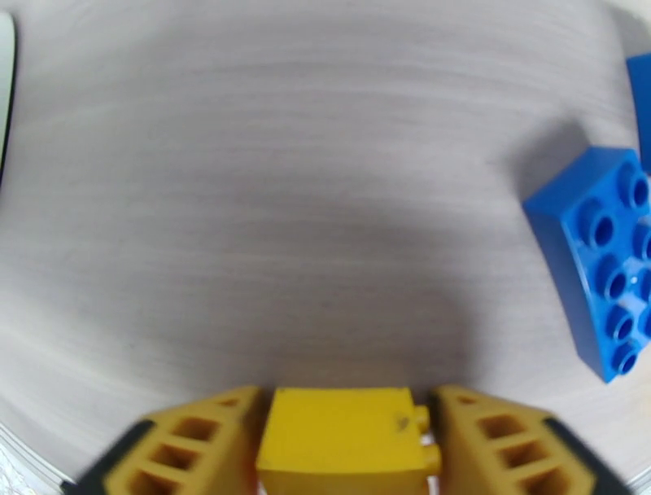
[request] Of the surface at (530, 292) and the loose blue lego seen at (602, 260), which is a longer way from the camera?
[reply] The surface at (530, 292)
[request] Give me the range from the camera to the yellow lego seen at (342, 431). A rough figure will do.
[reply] 7 cm
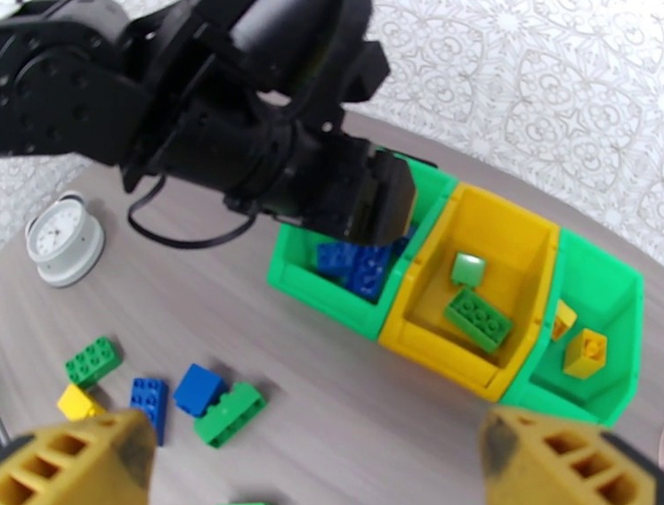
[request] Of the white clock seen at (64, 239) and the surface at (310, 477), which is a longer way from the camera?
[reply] The white clock seen at (64, 239)
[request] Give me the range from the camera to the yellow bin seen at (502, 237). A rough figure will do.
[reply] 37 cm
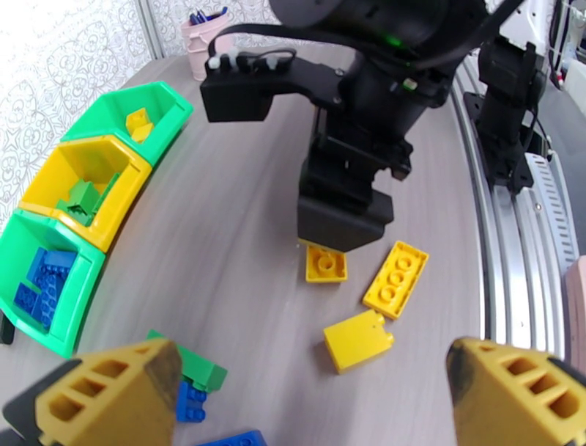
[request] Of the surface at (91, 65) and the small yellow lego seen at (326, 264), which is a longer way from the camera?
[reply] The surface at (91, 65)
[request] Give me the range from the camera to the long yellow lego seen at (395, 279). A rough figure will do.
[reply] 24 cm
